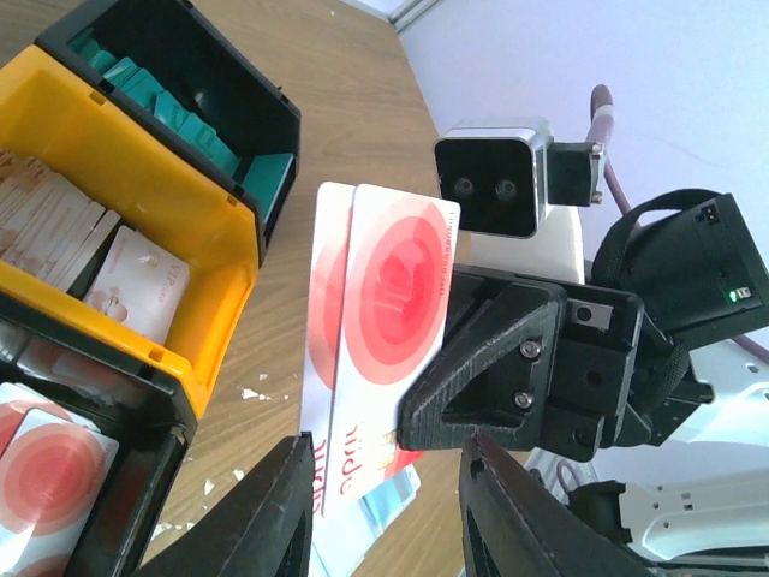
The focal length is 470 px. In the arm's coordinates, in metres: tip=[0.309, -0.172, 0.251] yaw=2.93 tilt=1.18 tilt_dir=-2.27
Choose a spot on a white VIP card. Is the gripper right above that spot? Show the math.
White VIP card: pixel (137, 289)
Where the gripper would land: (35, 521)
Error right in the picture: about 0.014 m
Error up in the picture: about 0.134 m
Picture right, in the arm's axes = (cos(yaw), sin(yaw)) = (cos(2.93), sin(2.93)) = (-0.978, 0.210)
Picture up, in the arm's axes = (-sin(yaw), cos(yaw)) = (-0.210, -0.978)
Move = error right * picture right + error up * picture up = 0.014 * (-0.978, 0.210) + 0.134 * (-0.210, -0.978) = (-0.042, -0.128) m
Goal = tip + move = (0.309, -0.172) + (-0.042, -0.128) = (0.267, -0.300) m
Length of the move = sqrt((-0.042)^2 + (-0.128)^2) = 0.135 m
Lined up (within 0.02 m)? 0.135 >= 0.02, so no
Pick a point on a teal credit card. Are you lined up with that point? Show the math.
Teal credit card: pixel (262, 183)
Where the gripper would land: (35, 521)
Error right in the picture: about 0.076 m
Error up in the picture: about 0.250 m
Picture right, in the arm's axes = (cos(yaw), sin(yaw)) = (cos(2.93), sin(2.93)) = (-0.978, 0.210)
Picture up, in the arm's axes = (-sin(yaw), cos(yaw)) = (-0.210, -0.978)
Move = error right * picture right + error up * picture up = 0.076 * (-0.978, 0.210) + 0.250 * (-0.210, -0.978) = (-0.127, -0.229) m
Goal = tip + move = (0.309, -0.172) + (-0.127, -0.229) = (0.182, -0.401) m
Length of the move = sqrt((-0.127)^2 + (-0.229)^2) = 0.262 m
Lined up (within 0.02 m)? 0.262 >= 0.02, so no
